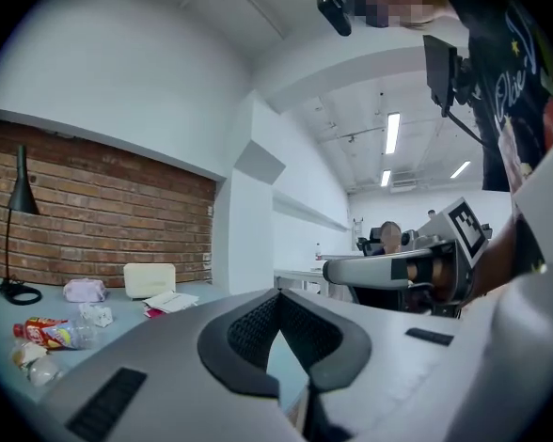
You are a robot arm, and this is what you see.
- Now determine: the spot at (339,146) or the spot at (285,193), which is farther from the camera?
- The spot at (339,146).
- Check: the spot at (211,267) nearer than 2m to camera? (yes/no)
- Yes.
- From the camera, how far is the spot at (257,161)? In m, please.
- 0.91m.
- From the camera, how far is the spot at (344,176)? In m, please.
- 4.10m.
- Which of the spot at (409,186) and the spot at (173,206) is the camera farther from?
- The spot at (409,186).
- How far off is the spot at (211,267) from the spot at (339,146)? In m, please.
- 3.29m.
